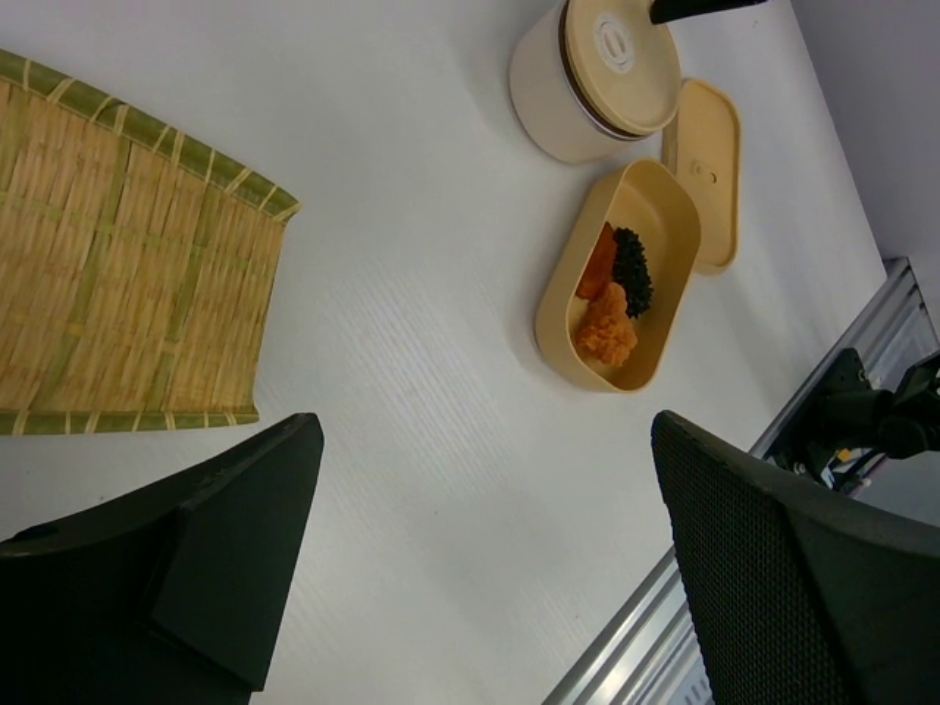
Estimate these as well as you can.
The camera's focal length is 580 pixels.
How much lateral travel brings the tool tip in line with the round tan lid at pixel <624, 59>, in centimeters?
10.1 centimeters right

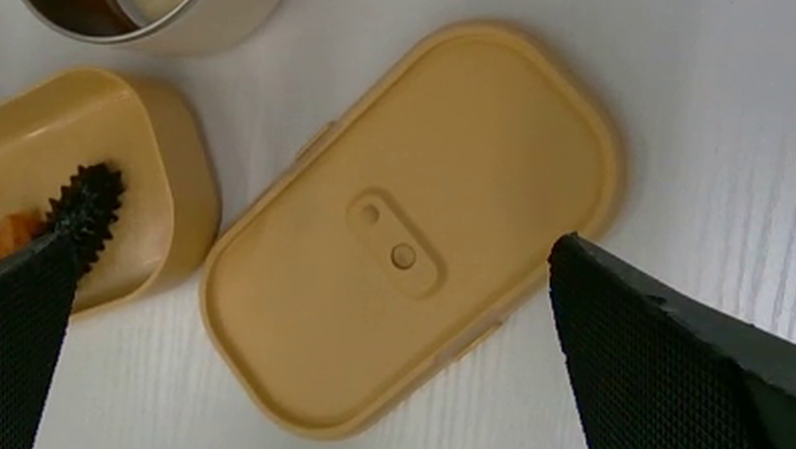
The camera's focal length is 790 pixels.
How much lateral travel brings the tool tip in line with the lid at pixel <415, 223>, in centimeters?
3.8 centimeters right

